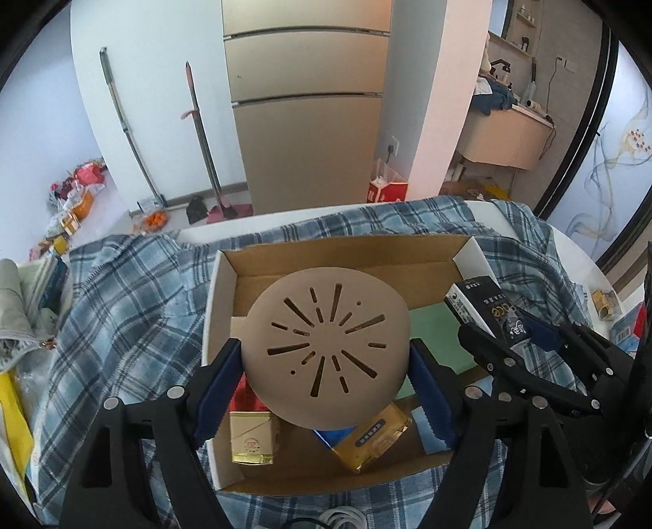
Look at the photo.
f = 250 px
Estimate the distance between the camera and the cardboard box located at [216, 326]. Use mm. approximately 168 mm
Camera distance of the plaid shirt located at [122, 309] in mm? approximately 178 mm
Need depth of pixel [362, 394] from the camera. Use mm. approximately 92 mm
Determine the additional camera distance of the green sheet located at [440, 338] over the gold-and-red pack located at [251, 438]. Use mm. approximately 89 mm
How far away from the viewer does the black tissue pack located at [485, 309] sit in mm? approximately 143 mm
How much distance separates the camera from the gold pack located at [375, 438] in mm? approximately 141 mm
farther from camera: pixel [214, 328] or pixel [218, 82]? pixel [218, 82]
